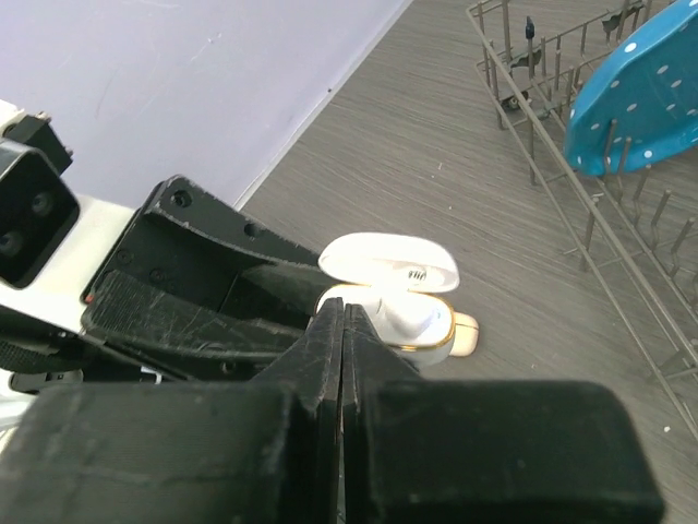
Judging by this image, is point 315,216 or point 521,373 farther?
point 315,216

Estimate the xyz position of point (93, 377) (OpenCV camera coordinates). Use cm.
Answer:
(-16.3, 7.3, 26.7)

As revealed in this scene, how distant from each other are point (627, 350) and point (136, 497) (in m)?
0.455

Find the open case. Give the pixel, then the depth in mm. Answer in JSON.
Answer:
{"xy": [420, 328], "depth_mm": 150}

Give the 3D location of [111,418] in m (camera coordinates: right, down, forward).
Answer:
(-0.018, 0.012, 0.032)

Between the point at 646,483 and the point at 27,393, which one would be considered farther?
the point at 27,393

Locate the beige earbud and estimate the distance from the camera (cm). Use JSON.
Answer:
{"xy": [467, 334], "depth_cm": 43.0}

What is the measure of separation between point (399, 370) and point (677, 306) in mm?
419

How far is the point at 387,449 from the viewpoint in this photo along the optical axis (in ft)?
0.103

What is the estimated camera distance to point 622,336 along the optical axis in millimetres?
395

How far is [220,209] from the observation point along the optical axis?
0.184m

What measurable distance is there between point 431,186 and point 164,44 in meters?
0.390

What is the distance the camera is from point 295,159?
26.30 inches

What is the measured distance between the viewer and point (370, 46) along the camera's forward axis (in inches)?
28.17

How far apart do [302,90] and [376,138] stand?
0.202 meters

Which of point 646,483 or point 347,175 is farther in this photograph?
point 347,175

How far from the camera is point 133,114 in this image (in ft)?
1.842

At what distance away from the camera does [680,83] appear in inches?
13.17

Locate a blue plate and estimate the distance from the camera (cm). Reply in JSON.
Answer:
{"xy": [644, 87], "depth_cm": 32.6}

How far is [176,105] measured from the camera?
0.595 meters
